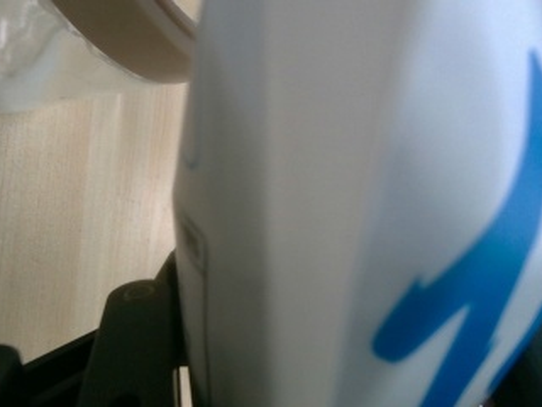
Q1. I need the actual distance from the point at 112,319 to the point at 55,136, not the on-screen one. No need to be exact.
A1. 108 millimetres

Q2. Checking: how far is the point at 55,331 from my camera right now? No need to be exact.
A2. 145 millimetres

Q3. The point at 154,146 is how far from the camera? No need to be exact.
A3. 203 millimetres

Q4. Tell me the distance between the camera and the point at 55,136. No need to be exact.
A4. 147 millimetres

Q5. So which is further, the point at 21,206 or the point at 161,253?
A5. the point at 161,253

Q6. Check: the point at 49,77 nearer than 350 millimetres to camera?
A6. yes

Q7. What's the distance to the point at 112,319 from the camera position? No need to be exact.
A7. 69 millimetres

